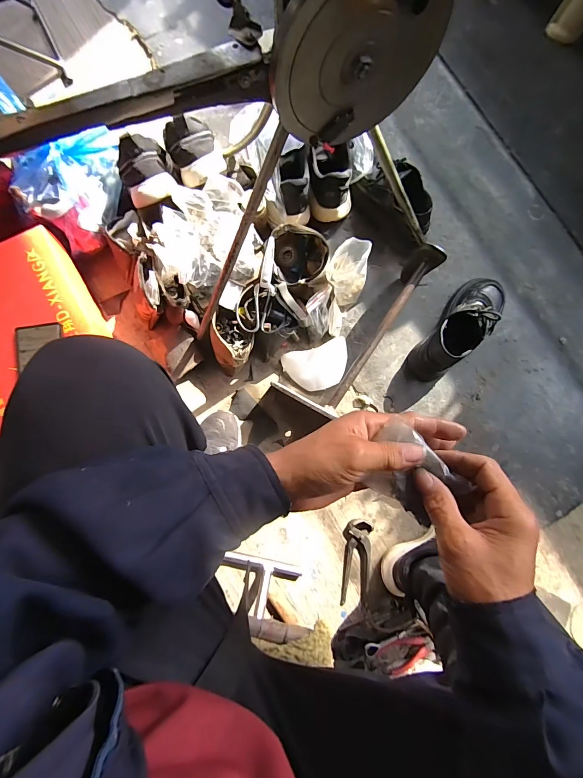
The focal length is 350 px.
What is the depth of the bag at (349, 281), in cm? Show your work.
Edges: (352, 237), (335, 337)
Real size parallel to the image plane ≈ 20.9 cm
Size in pixels = √((352 - 335)² + (337 - 237)²) = 101 px
Distance from the camera = focal length × real size / size in pixels = 350 × 20.9 / 101 = 72.4 cm
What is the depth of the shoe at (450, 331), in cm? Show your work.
Edges: (495, 280), (420, 382)
Real size parallel to the image plane ≈ 25.4 cm
Size in pixels = √((495 - 420)² + (382 - 280)²) = 127 px
Distance from the camera = focal length × real size / size in pixels = 350 × 25.4 / 127 = 70.0 cm
